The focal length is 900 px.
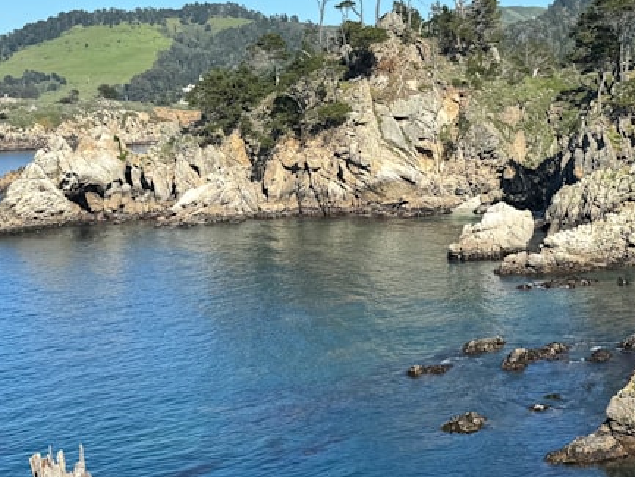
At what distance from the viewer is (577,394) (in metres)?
51.5

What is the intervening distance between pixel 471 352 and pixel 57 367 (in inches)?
1125

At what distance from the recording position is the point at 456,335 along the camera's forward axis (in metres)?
64.7

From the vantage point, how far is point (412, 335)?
65.9m

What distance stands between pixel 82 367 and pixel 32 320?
1578cm

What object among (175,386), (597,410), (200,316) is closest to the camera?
(597,410)

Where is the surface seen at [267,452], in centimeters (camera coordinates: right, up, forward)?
(-256, -1130, 4706)

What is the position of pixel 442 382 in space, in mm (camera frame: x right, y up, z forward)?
(7884, -9086, 55629)

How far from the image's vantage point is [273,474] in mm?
44166

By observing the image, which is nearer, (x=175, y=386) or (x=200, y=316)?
(x=175, y=386)

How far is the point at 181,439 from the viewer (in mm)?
49391

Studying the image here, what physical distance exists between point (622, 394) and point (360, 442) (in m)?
14.0

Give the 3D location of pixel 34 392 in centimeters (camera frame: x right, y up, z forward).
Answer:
(-1779, -982, 5785)

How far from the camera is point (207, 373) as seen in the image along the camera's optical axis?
60995mm

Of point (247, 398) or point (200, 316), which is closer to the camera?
point (247, 398)

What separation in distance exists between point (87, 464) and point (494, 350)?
91.6ft

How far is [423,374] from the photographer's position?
57.0m

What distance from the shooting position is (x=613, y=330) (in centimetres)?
6261

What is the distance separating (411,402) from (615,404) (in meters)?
12.4

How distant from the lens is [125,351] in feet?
220

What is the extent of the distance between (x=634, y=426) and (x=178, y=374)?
30.5 metres

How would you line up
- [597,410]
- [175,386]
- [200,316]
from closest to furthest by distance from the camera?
[597,410] < [175,386] < [200,316]
